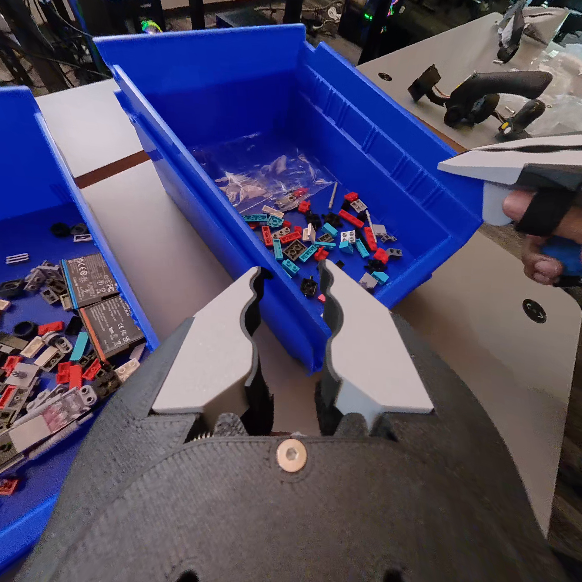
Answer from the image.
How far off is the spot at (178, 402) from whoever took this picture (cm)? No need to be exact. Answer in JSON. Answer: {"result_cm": 6}
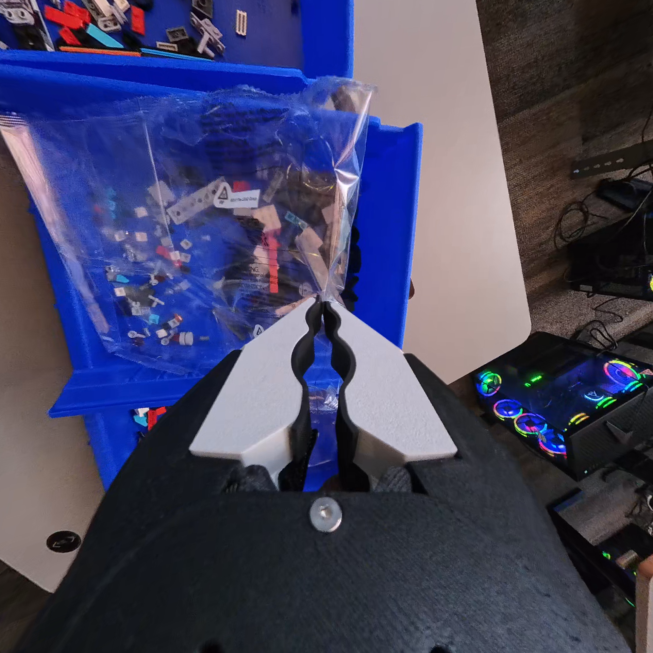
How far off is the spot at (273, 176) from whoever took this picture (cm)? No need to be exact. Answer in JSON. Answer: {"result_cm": 15}
